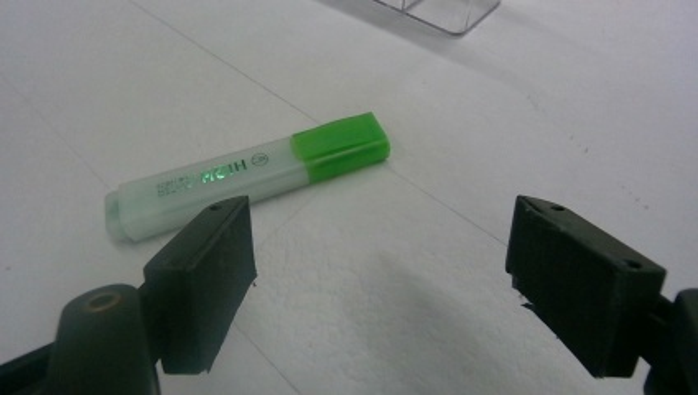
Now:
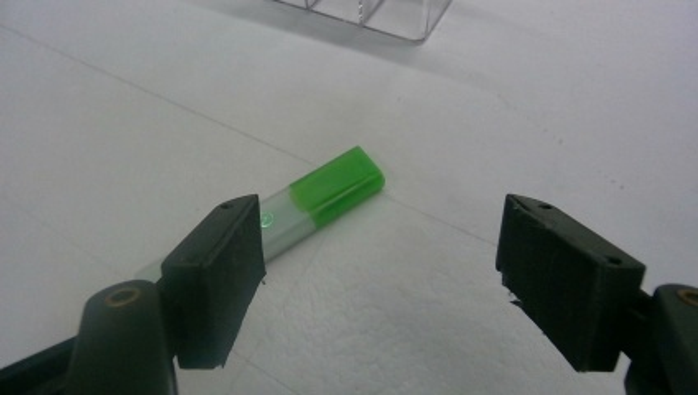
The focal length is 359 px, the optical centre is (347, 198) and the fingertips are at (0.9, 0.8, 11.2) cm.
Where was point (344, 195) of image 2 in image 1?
[345, 153]
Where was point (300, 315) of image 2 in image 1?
[271, 262]
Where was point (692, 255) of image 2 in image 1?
out of view
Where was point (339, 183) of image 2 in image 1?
[342, 141]
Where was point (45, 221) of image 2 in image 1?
[56, 128]
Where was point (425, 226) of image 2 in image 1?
[422, 203]
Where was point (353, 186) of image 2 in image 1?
[355, 147]
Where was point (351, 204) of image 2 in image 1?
[350, 165]
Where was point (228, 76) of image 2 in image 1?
[262, 35]
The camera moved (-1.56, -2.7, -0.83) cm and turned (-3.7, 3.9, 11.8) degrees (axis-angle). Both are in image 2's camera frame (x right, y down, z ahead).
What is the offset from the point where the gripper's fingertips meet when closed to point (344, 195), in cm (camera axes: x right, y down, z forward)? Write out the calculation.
In image 1: (345, 153)
Lens distortion: small
Corrected for the turn = (345, 153) rotated by (3.7, -3.9, -11.8) degrees = (309, 133)
Parallax in y = 133 - 195 = -62 px
Pixels from centre = 133 - 198 = -65 px
Depth = (focal length * move down - pixels from centre * move ahead) / parallax = (359 * (-2.7) - (-65) * (-0.83)) / (-62) = (-969.3 - 53.95) / (-62) = -1023.25 / (-62) = 16.5 cm
Right of the camera = (x - centre x) * depth / focal length = (344 - 347) * 16.5 / 359 = -0.1 cm
Down from the camera = (y - centre y) * depth / focal length = (195 - 198) * 16.5 / 359 = -0.1 cm
Offset = (right, down, depth) - fingertips = (-0.1, -0.1, 16.5) - (0.9, 0.8, 11.2) = (-1.0, -0.9, 5.3) cm
If I closed now, would that point be between the fingertips? no
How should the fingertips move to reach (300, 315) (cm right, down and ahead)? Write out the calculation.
In image 1: (271, 262)
Lens distortion: small
Corrected for the turn = (271, 262) rotated by (3.7, -3.9, -11.8) degrees = (259, 256)
Parallax in y = 256 - 315 = -59 px
Pixels from centre = 256 - 198 = 58 px
Depth = (focal length * move down - pixels from centre * move ahead) / parallax = (359 * (-2.7) - 58 * (-0.83)) / (-59) = (-969.3 - (-48.14)) / (-59) = -921.16 / (-59) = 15.6 cm
Right of the camera = (x - centre x) * depth / focal length = (300 - 347) * 15.6 / 359 = -2.0 cm
Down from the camera = (y - centre y) * depth / focal length = (315 - 198) * 15.6 / 359 = 5.1 cm
Offset = (right, down, depth) - fingertips = (-2.0, 5.1, 15.6) - (0.9, 0.8, 11.2) = (-2.9, 4.3, 4.4) cm
If I closed now, would that point be between the fingertips? no
